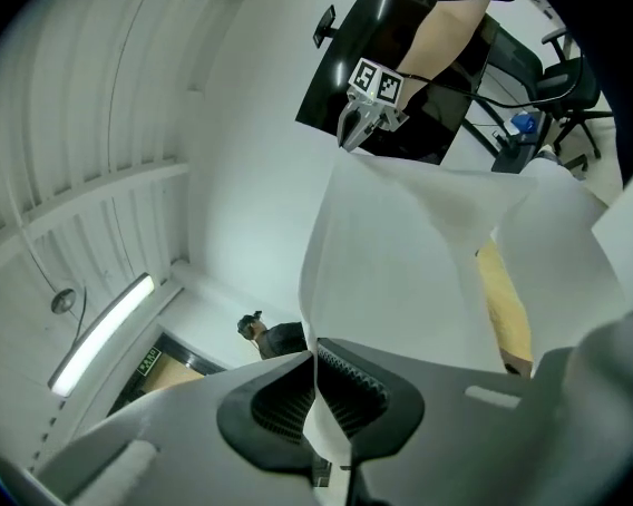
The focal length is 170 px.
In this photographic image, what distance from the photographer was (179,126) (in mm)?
1056

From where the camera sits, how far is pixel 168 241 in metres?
1.617

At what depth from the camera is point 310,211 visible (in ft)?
4.413

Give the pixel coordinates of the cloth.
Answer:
[400, 281]

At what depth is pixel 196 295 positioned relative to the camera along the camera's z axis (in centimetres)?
196.6

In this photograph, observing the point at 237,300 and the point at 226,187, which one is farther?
the point at 237,300

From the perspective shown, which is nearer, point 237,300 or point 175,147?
point 175,147

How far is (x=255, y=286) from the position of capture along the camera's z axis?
6.278 ft

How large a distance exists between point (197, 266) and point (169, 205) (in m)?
0.887

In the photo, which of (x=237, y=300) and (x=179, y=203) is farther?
(x=237, y=300)

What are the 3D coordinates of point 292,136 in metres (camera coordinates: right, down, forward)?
(-0.169, -0.841, 1.077)

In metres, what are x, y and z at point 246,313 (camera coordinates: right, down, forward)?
(-0.864, 0.751, 1.920)

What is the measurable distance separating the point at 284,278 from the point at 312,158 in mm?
1176

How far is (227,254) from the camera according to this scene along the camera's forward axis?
174.4 centimetres

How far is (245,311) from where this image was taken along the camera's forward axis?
1.911 meters

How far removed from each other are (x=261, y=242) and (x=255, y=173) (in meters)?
0.637

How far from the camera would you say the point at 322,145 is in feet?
3.555

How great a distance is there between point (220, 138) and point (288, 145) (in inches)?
23.59
